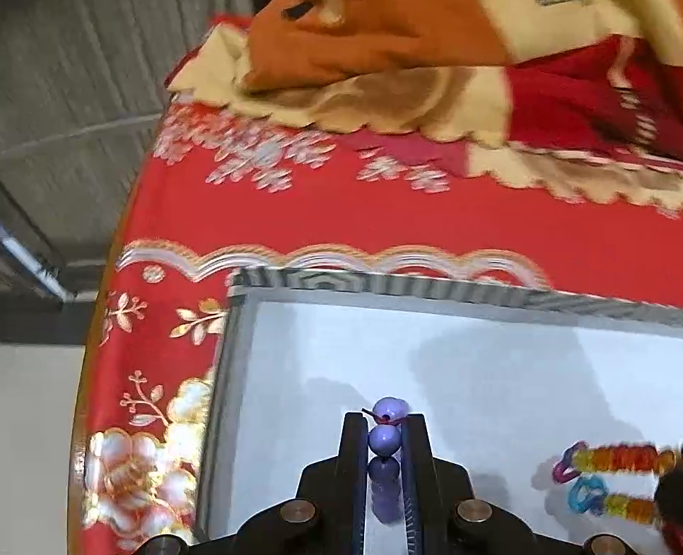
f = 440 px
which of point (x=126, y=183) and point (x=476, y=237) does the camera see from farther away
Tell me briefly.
Point (x=126, y=183) lies farther out.
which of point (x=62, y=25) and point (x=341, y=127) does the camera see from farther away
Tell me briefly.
Point (x=62, y=25) lies farther out.
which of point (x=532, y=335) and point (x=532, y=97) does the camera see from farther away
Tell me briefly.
Point (x=532, y=97) lies farther out.
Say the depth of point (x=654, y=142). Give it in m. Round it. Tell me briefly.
0.30 meters or so.
